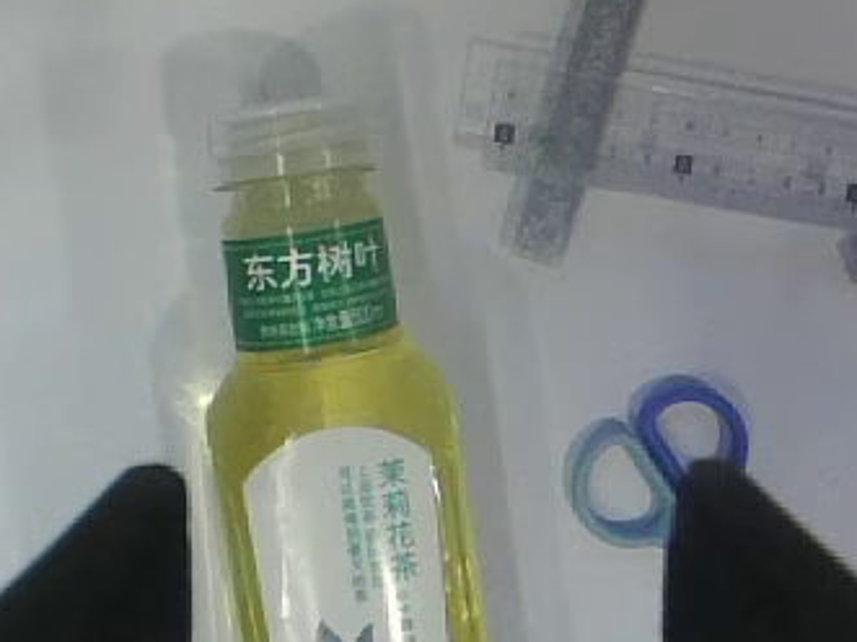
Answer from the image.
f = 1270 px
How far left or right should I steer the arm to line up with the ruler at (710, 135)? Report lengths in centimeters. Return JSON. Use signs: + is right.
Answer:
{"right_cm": 8.2}
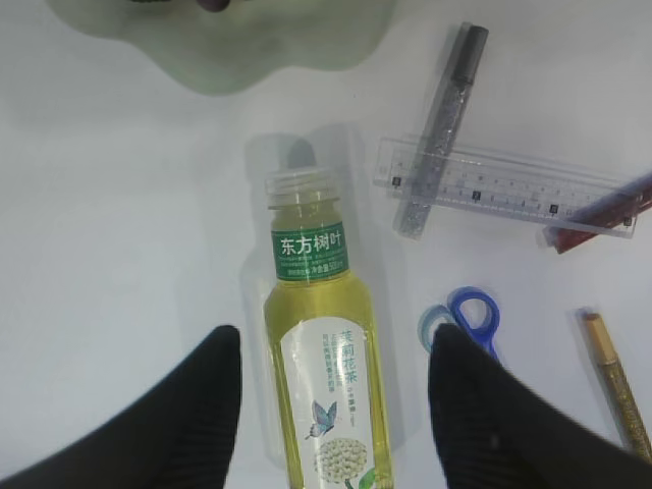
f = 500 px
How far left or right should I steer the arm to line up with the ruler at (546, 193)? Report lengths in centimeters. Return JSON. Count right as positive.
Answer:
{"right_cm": 13.7}
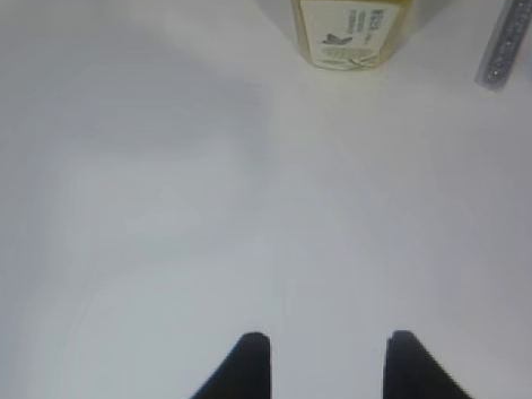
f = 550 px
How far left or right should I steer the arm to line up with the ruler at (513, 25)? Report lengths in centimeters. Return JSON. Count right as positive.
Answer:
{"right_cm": 12.0}
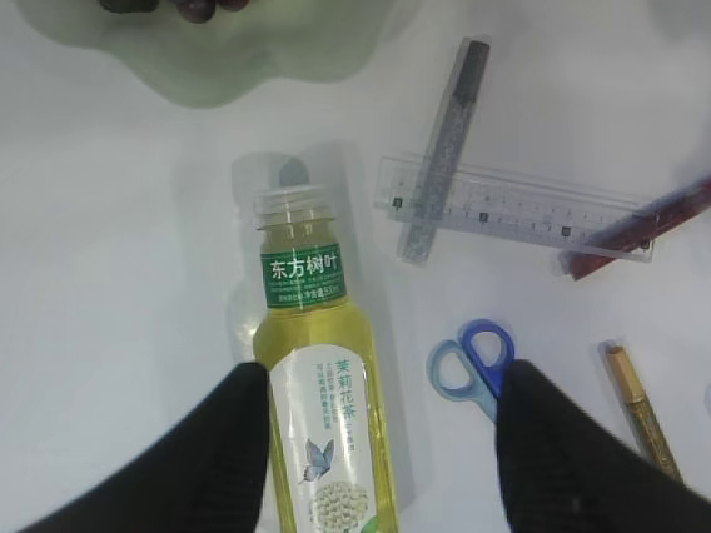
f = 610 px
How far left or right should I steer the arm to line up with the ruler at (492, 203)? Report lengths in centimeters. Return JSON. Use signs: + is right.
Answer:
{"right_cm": 6.7}
